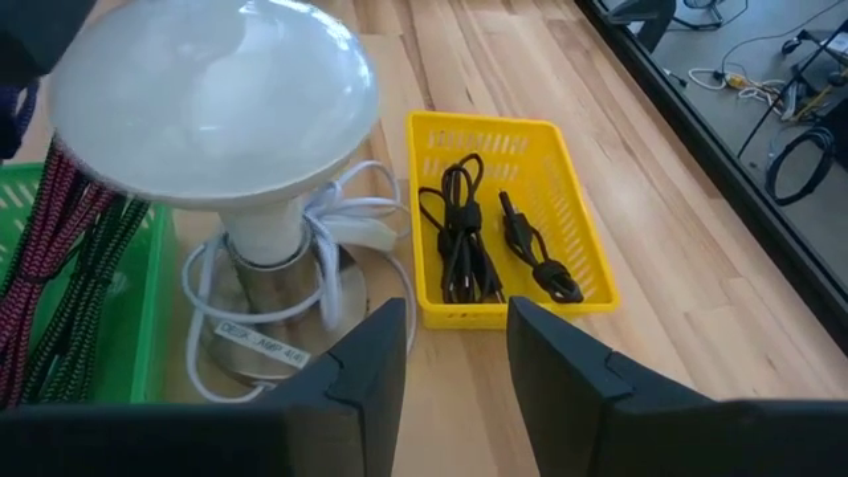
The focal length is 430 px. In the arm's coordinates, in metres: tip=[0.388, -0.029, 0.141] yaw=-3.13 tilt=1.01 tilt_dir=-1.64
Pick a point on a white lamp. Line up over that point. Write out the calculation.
White lamp: at (212, 92)
Where the gripper would land: (403, 442)
Gap right in the image ≈ -0.069 m
Gap up in the image ≈ 0.050 m
Image right, in the arm's axes = (cos(yaw), sin(yaw)) = (cos(-3.13), sin(-3.13)) = (-1.000, -0.012)
Image up, in the arm's axes = (-sin(yaw), cos(yaw)) = (0.012, -1.000)
Move = gap right × image right + gap up × image up = -0.069 × (-1.000, -0.012) + 0.050 × (0.012, -1.000) = (0.070, -0.049) m
New position = tip + move = (0.388, -0.029) + (0.070, -0.049) = (0.458, -0.078) m
Distance to move = √(0.070² + (-0.049)²) = 0.085 m
Lined up already (within 0.02 m)? 0.085 ≥ 0.02, so no
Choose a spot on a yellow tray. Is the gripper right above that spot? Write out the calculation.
Yellow tray: at (583, 252)
Where the gripper would land: (403, 442)
Gap right in the image ≈ 0.104 m
Gap up in the image ≈ 0.102 m
Image right, in the arm's axes = (cos(yaw), sin(yaw)) = (cos(-3.13), sin(-3.13)) = (-1.000, -0.012)
Image up, in the arm's axes = (-sin(yaw), cos(yaw)) = (0.012, -1.000)
Move = gap right × image right + gap up × image up = 0.104 × (-1.000, -0.012) + 0.102 × (0.012, -1.000) = (-0.103, -0.103) m
New position = tip + move = (0.388, -0.029) + (-0.103, -0.103) = (0.285, -0.132) m
Distance to move = √((-0.103)² + (-0.103)²) = 0.146 m
Lined up (within 0.02 m)? 0.146 ≥ 0.02, so no
